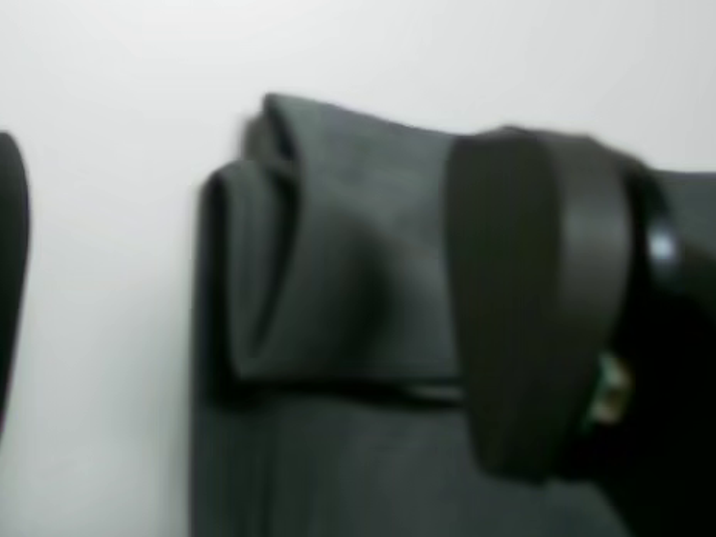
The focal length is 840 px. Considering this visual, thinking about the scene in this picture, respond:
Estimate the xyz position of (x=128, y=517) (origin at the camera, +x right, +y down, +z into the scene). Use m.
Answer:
(-0.051, 0.055, 0.184)

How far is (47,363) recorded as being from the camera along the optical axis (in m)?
0.172

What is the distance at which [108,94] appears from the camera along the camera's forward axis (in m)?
0.165

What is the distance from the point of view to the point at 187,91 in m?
0.170

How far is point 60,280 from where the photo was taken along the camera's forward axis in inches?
6.67

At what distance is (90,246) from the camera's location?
170 millimetres

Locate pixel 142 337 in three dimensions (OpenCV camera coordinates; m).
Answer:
(-0.046, 0.015, 0.176)

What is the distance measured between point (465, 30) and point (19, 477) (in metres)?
0.137

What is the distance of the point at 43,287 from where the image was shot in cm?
16.9

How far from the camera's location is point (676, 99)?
0.671ft

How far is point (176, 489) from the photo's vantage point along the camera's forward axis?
0.610 feet

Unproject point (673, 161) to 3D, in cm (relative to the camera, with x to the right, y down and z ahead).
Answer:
(7.4, -2.6, 20.8)

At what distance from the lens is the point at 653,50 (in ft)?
0.656

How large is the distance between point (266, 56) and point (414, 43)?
0.033 m
